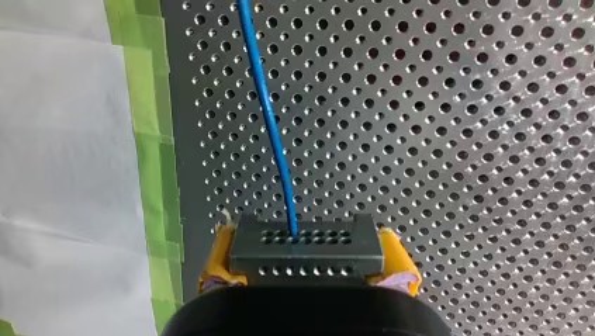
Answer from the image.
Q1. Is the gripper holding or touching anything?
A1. Apparently a grey piece with rows of holes

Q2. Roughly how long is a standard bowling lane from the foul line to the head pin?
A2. About 18 metres (60 feet)

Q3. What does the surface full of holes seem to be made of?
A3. It seems to be made of shiny, silvery metal.

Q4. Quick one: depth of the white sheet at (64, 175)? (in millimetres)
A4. approx. 466 mm

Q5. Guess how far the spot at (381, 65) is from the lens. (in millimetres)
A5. approx. 338 mm

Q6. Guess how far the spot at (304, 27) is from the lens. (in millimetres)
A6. approx. 335 mm

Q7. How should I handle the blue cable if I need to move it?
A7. Gently, without yanking or kinking it

